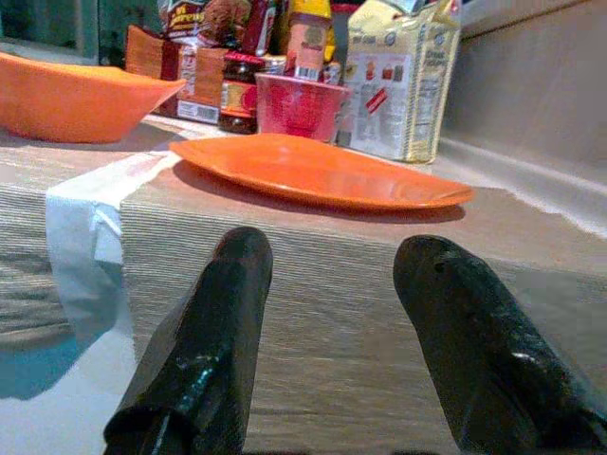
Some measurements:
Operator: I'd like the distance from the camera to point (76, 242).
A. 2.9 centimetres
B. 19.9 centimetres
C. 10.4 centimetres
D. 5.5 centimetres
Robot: B
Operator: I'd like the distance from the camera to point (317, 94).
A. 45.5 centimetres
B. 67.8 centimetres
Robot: A
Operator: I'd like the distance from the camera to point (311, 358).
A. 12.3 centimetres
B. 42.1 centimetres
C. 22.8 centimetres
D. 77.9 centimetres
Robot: C
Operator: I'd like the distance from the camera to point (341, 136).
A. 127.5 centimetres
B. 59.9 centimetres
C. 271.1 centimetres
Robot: B
